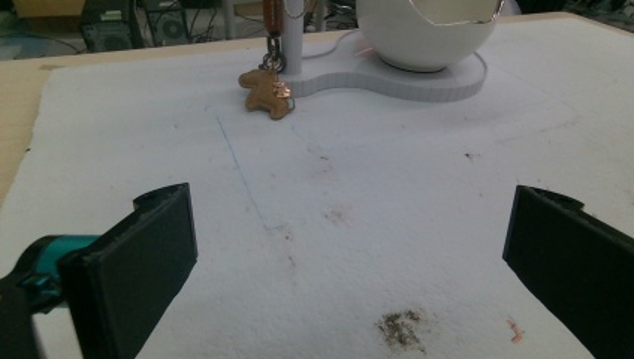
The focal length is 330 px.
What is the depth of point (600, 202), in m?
0.226
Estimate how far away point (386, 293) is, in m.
0.165
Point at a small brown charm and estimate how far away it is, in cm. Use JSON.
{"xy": [269, 94], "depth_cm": 27.8}
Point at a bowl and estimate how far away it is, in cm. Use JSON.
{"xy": [423, 33], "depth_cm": 27.8}
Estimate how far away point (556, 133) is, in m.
0.288
